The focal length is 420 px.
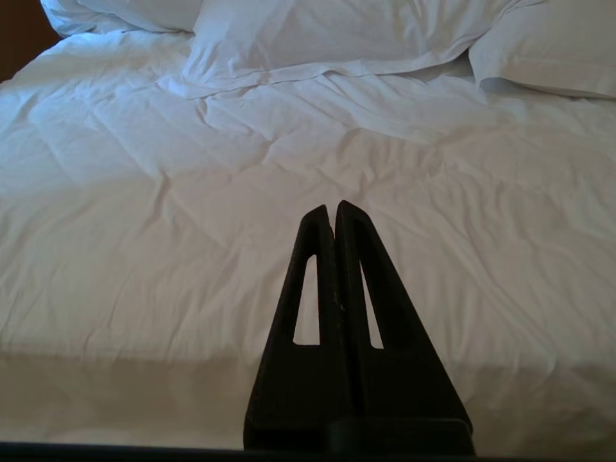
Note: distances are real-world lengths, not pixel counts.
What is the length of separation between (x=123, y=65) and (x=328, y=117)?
1.843 ft

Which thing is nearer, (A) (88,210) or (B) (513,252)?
(B) (513,252)

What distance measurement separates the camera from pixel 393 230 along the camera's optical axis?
22.24 inches

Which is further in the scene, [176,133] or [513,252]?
[176,133]

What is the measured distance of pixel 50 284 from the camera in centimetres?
51.1

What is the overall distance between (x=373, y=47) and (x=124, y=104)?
551 mm

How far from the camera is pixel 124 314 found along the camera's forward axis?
0.487 m

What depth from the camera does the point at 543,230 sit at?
566 millimetres

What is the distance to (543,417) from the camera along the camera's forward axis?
1.551ft

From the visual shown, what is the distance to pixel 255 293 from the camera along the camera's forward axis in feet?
1.625

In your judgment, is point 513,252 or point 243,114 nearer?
point 513,252

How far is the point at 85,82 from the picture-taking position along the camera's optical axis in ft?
3.039

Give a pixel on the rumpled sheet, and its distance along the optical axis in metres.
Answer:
[142,212], 0.600 metres

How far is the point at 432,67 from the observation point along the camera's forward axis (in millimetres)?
936

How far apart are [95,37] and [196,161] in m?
0.732

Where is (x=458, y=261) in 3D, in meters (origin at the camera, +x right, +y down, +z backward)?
(0.190, 0.038, -0.526)

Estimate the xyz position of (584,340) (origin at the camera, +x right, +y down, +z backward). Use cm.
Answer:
(30.6, 12.1, -45.9)

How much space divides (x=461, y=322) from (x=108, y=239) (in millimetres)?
470
